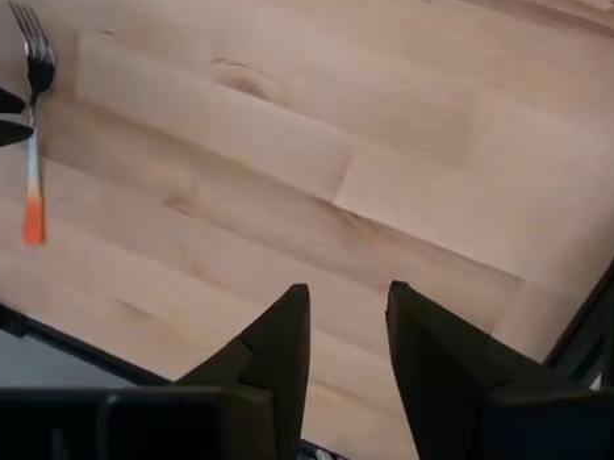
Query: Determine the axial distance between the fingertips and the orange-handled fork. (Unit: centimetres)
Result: 20.2
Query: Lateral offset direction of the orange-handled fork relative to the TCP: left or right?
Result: left
